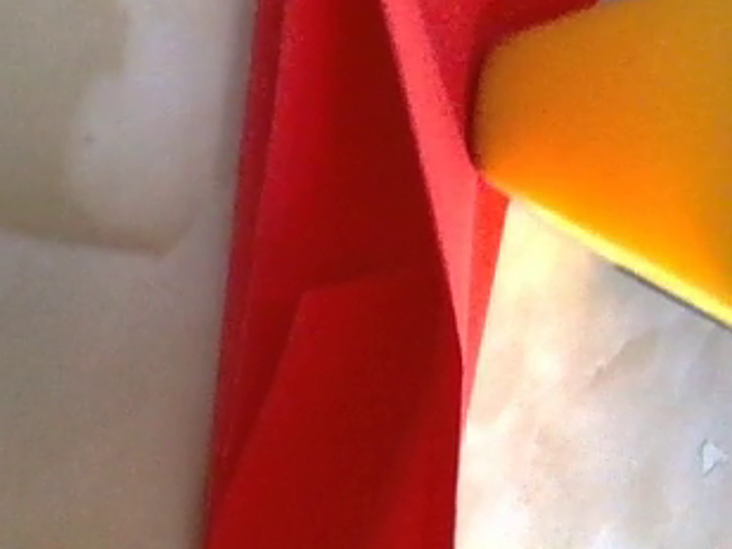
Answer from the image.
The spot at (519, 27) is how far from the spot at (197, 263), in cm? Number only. 4.7
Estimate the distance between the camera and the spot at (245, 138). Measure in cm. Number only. 8.3
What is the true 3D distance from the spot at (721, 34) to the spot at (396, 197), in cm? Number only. 3.2
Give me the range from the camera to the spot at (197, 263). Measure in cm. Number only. 8.1
